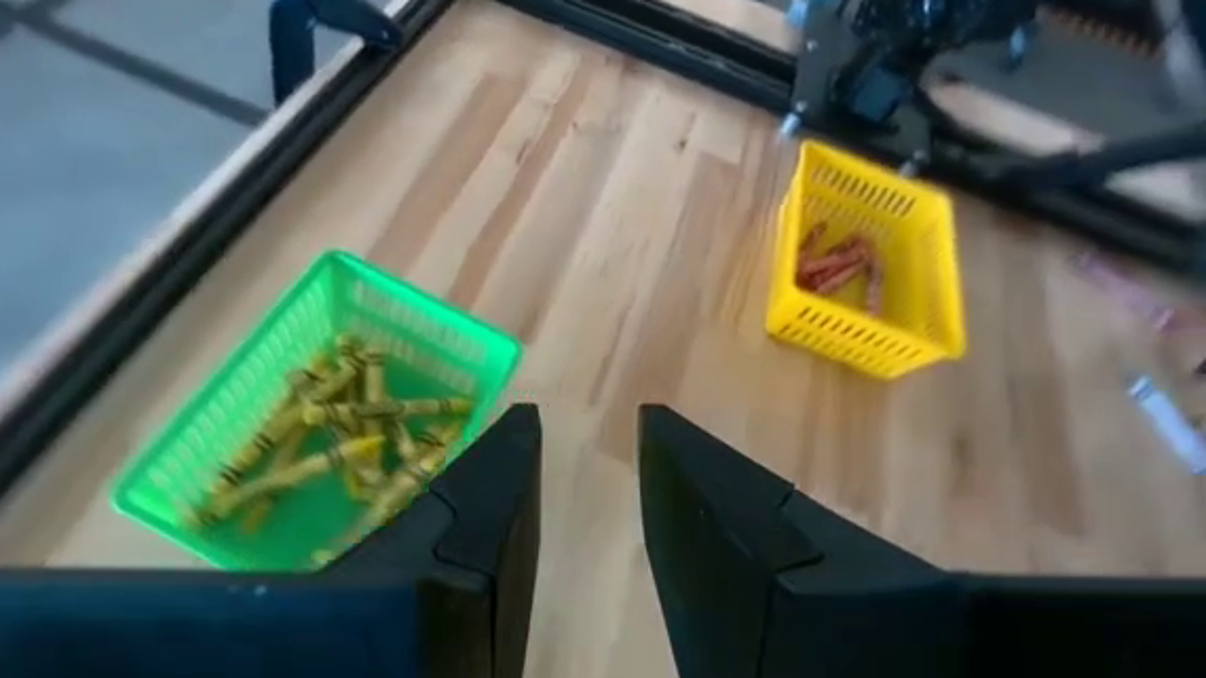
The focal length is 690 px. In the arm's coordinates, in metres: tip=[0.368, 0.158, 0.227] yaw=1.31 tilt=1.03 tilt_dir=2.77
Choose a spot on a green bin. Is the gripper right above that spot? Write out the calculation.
Green bin: pixel (309, 431)
Where the gripper would land: below the picture
Gap right in the picture ≈ -0.086 m
Gap up in the picture ≈ 0.112 m
Picture right, in the arm's axes = (cos(yaw), sin(yaw)) = (cos(1.31), sin(1.31)) = (0.258, 0.966)
Picture up, in the arm's axes = (-sin(yaw), cos(yaw)) = (-0.966, 0.258)
Move = gap right × picture right + gap up × picture up = -0.086 × (0.258, 0.966) + 0.112 × (-0.966, 0.258) = (-0.130, -0.054) m
Goal = tip + move = (0.368, 0.158) + (-0.130, -0.054) = (0.238, 0.104) m
Distance to move = √((-0.130)² + (-0.054)²) = 0.141 m
Lined up (within 0.02 m)? 0.141 ≥ 0.02, so no
